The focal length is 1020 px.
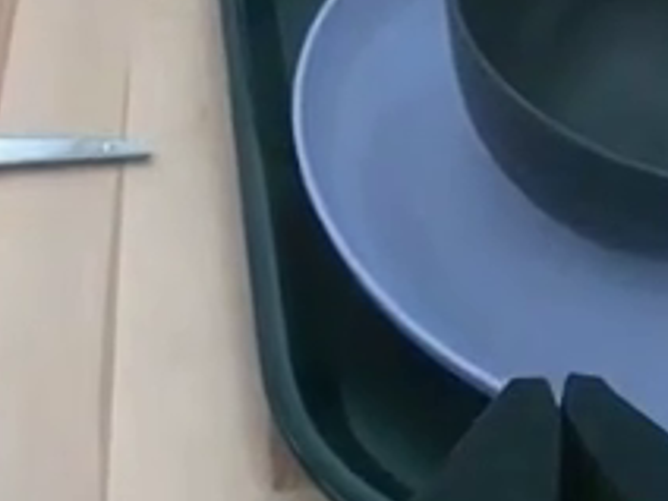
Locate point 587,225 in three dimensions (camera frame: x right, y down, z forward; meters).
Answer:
(0.072, -0.007, 0.284)

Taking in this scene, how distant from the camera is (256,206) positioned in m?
0.319

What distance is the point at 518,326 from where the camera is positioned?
0.304m

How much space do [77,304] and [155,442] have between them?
55mm

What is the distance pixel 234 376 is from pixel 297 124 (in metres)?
0.078

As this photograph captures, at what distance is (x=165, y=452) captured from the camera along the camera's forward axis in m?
0.288

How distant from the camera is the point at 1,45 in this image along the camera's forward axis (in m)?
0.391

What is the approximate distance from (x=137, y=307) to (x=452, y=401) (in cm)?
10.0

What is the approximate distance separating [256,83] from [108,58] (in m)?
0.066

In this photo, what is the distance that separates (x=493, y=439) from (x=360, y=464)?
0.188 metres

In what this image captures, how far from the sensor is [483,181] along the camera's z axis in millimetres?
340

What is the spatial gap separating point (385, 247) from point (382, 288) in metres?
0.035

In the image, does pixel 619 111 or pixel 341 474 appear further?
pixel 619 111

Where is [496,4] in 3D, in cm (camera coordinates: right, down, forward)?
(5.2, -7.7, 31.9)

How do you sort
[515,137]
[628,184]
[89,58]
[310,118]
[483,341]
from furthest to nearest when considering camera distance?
[89,58], [310,118], [483,341], [515,137], [628,184]

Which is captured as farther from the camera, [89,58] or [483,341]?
[89,58]

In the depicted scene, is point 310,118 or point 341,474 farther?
point 310,118

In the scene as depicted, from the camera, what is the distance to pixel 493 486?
0.253ft

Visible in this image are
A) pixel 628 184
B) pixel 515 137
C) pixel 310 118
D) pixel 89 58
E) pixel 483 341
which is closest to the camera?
pixel 628 184

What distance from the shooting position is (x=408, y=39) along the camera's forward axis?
0.366 meters

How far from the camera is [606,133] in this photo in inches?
13.15

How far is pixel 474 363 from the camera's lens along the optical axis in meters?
0.266

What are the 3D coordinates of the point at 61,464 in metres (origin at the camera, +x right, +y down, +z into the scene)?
(-0.072, 0.057, 0.286)
